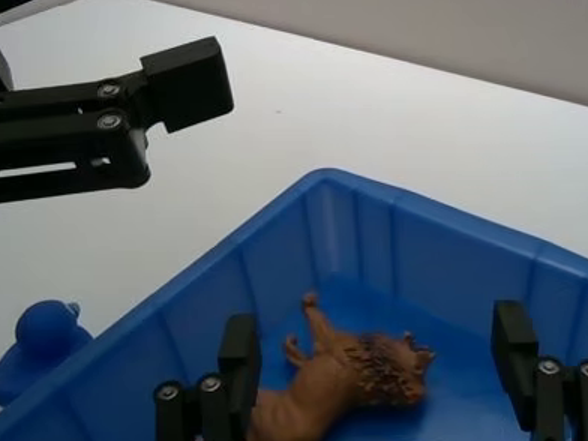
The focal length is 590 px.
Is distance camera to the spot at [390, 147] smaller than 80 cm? Yep
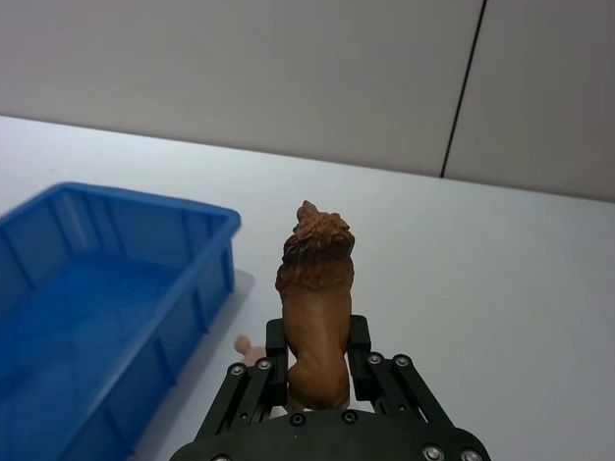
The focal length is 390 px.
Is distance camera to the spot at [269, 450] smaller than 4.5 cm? Nope
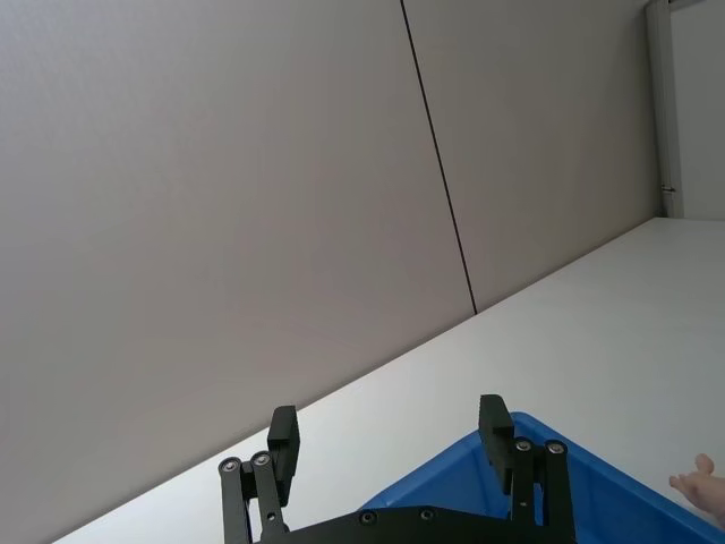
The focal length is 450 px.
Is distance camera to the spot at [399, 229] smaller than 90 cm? Yep
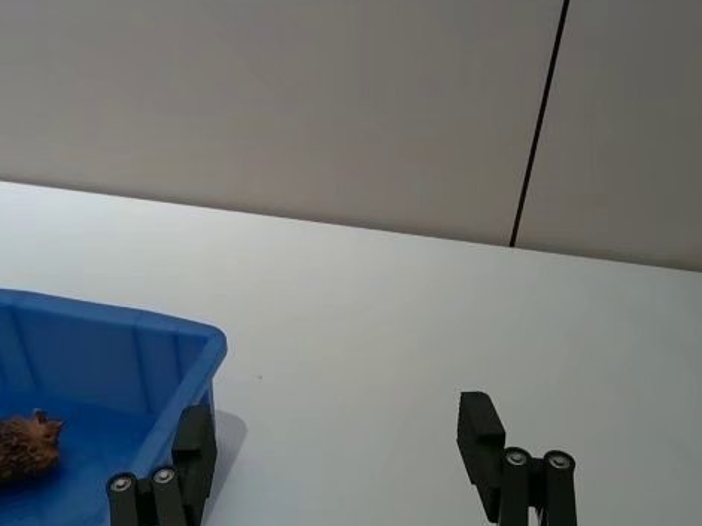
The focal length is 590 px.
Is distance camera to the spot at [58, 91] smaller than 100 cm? Yep
